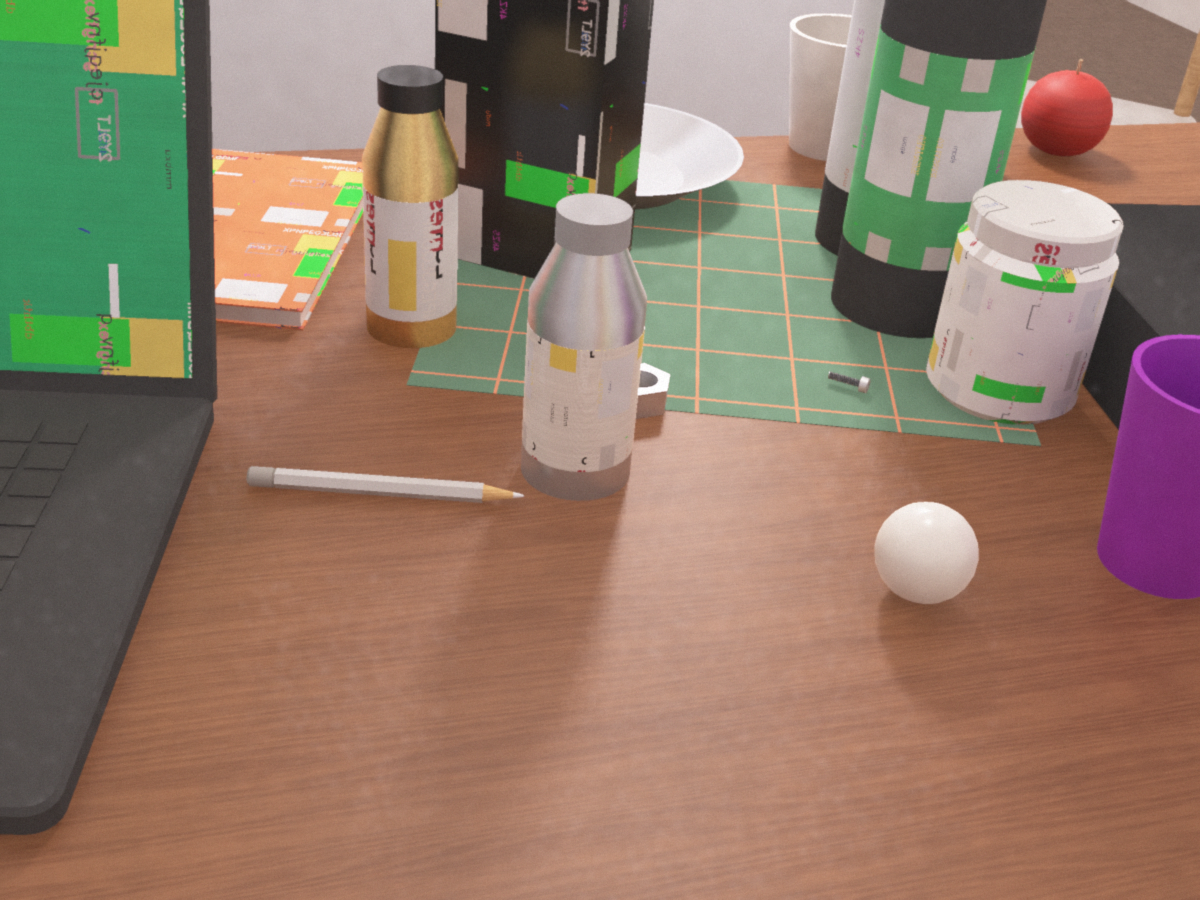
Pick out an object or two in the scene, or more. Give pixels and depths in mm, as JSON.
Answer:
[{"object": "pencil", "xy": [375, 485], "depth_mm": 570}]

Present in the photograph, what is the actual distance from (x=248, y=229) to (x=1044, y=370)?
16.81 inches

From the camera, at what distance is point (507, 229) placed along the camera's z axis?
29.19 inches

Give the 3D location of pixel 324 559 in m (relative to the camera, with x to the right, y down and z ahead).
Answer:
(-0.108, 0.043, 0.537)

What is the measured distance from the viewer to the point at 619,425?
568 mm

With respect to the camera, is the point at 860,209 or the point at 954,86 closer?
the point at 954,86

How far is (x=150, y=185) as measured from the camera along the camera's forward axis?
1.898 ft

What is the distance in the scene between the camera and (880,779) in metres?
0.46

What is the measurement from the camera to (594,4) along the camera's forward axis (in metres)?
0.66

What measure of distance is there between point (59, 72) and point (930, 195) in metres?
0.41

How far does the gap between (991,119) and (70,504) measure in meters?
0.46

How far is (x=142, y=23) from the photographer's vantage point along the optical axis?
560 millimetres

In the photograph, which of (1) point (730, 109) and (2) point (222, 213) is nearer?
(2) point (222, 213)

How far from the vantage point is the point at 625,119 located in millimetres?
720

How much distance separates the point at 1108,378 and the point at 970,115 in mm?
145

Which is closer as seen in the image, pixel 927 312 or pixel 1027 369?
pixel 1027 369

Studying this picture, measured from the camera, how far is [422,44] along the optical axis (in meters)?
1.23

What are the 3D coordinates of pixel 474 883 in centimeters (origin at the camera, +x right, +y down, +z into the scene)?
(-3.8, 13.1, 41.3)
